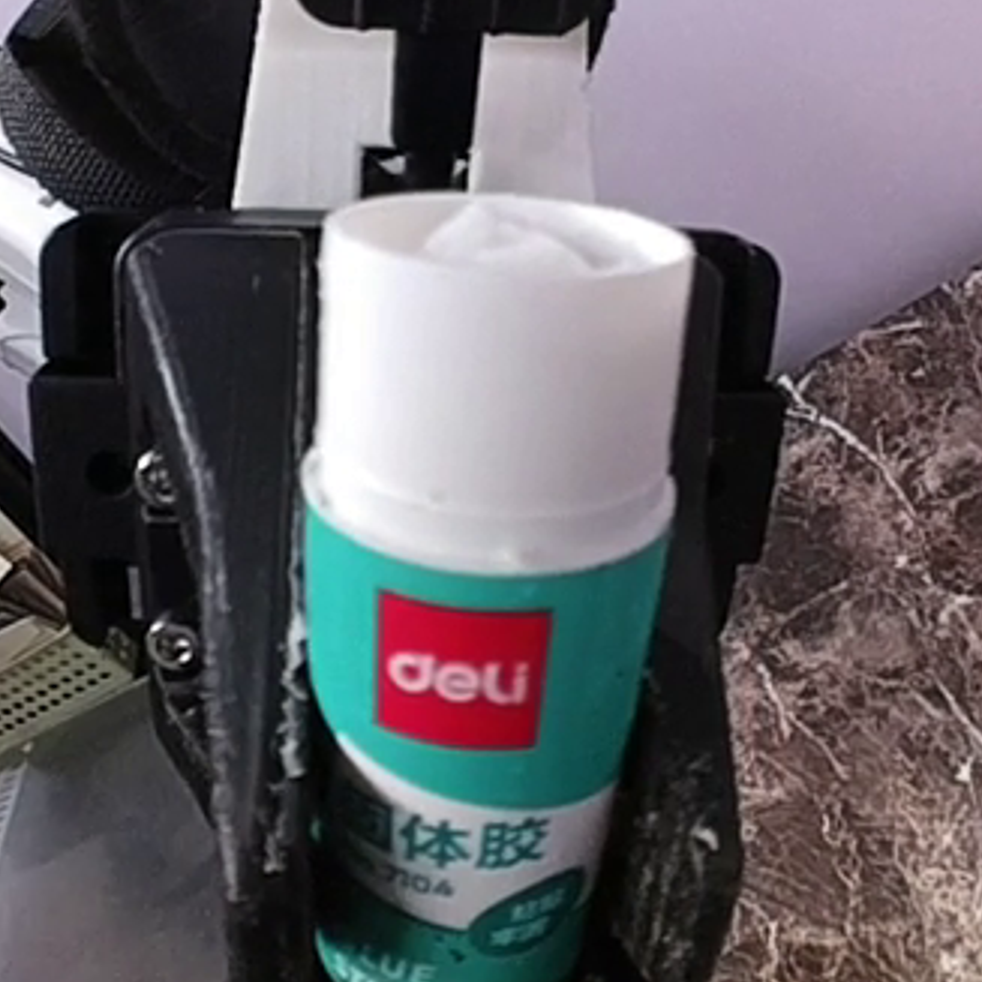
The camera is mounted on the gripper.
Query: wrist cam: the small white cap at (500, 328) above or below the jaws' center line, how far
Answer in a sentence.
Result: The tool-frame vertical offset from the gripper line to the small white cap at (500, 328) comes out to 6.8 cm up.
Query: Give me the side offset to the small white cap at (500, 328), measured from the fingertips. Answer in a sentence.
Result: Taken left-right from the claw, the small white cap at (500, 328) is located 0.3 cm right.
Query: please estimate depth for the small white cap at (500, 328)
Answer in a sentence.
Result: The small white cap at (500, 328) sits 5.3 cm from the camera.
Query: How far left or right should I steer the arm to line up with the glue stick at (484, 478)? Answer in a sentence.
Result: The lateral shift required before the jaws line up with the glue stick is 0.2 cm right.
